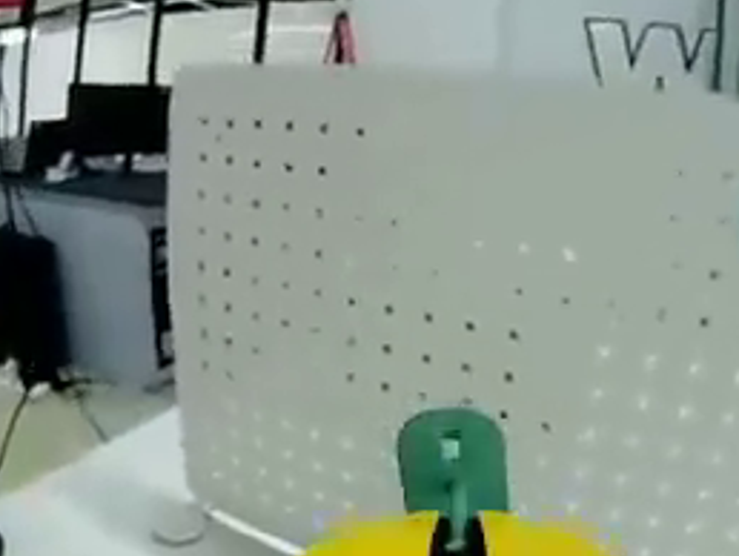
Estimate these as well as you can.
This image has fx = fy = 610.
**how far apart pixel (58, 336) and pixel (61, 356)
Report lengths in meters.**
Estimated: 0.089 meters.

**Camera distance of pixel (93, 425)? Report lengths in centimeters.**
Somewhere near 199.2 centimeters.

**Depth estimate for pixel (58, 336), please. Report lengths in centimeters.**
234.2 centimeters.

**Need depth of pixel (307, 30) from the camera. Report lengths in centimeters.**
Close to 360.2 centimeters.

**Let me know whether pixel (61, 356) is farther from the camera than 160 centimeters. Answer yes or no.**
Yes.

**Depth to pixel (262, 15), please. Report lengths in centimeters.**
I'd say 374.6 centimeters.

